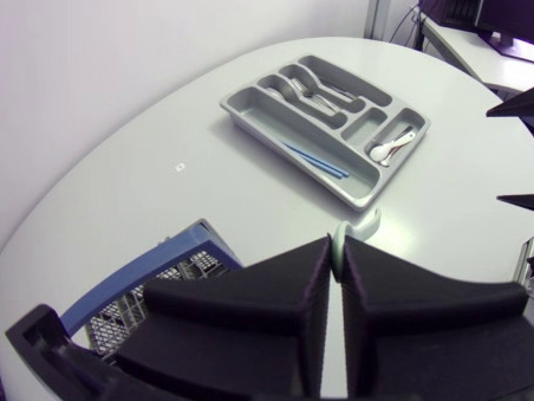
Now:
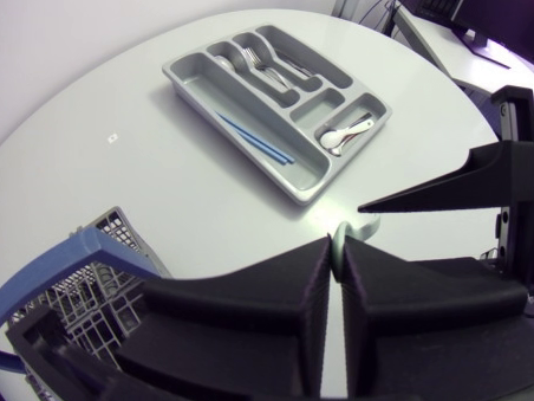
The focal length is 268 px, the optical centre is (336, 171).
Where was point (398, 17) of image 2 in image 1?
[426, 29]
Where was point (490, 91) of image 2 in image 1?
[523, 90]
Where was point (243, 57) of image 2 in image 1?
[291, 87]
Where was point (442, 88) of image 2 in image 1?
[476, 94]
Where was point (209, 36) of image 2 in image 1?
[257, 70]
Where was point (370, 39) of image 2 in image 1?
[403, 56]
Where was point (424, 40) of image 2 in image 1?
[453, 49]
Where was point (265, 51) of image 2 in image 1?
[309, 79]
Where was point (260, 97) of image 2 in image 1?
[312, 121]
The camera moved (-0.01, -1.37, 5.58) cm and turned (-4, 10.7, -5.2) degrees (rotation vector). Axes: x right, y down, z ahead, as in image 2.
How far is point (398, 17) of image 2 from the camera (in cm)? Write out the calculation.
In image 1: (426, 29)
Lens distortion: too large to triangulate
Depth: about 113.0 cm
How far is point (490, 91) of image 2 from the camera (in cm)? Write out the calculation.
In image 1: (523, 90)
Lens distortion: too large to triangulate
Depth: about 84.5 cm
